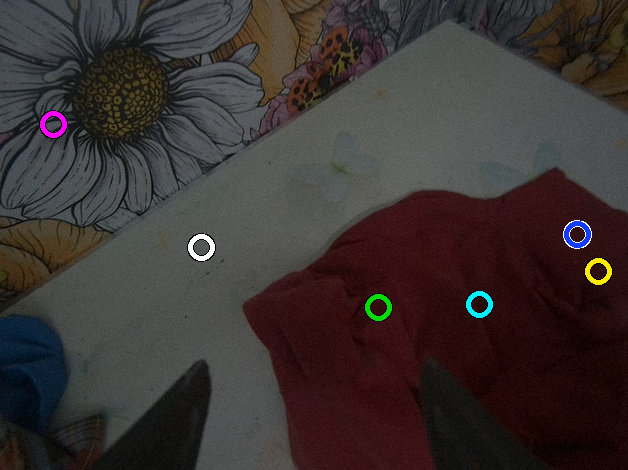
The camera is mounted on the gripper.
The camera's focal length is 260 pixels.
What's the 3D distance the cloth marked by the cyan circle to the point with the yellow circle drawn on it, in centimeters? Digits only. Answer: 11.9
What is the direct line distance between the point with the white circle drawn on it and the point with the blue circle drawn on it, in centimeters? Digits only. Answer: 43.4
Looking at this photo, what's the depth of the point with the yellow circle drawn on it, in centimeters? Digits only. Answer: 26.2
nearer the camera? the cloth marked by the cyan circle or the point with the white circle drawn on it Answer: cloth marked by the cyan circle
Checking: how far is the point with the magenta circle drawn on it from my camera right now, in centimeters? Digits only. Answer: 26.6
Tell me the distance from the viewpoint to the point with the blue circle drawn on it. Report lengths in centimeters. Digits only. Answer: 28.3
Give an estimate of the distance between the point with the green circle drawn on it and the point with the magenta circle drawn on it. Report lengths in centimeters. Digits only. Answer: 36.4
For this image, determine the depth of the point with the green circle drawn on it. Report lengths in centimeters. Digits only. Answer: 25.3
